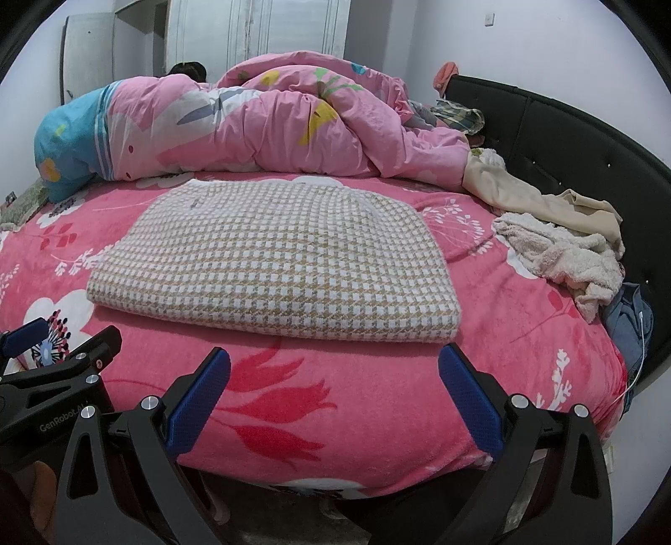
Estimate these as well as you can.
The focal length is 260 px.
1. Distance from the rumpled pink duvet @ x=260, y=126 to the point at x=394, y=217, in meters?
0.362 m
2. Which of the rumpled pink duvet @ x=260, y=126 and the point at x=494, y=313 is at the front, depth-wise?
The point at x=494, y=313
3. Is the point at x=394, y=217 further away from the camera than the point at x=368, y=181?
No
4. From the camera's point of view, is the point at x=122, y=177 more than 0.3 m away?
Yes
5. What's the camera's distance to the point at x=226, y=333, in meters?
0.251 m
6. For this image, determine the depth of the point at x=227, y=226. (in meters)
0.281 m
